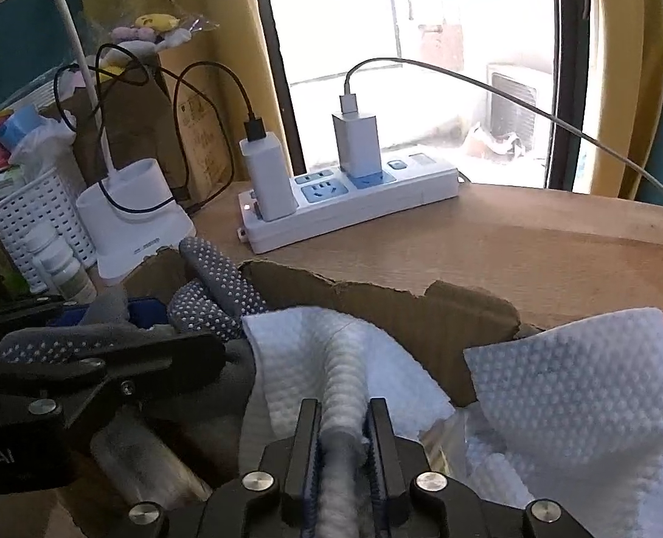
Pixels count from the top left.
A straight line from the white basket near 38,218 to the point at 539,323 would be 42.6 cm long.
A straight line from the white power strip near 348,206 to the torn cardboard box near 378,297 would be 16.9 cm long.
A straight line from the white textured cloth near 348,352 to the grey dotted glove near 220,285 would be 6.9 cm long.
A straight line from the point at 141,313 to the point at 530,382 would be 16.7 cm long.
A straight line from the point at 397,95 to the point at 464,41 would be 49.8 cm long.
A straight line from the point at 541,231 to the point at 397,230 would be 11.8 cm long.
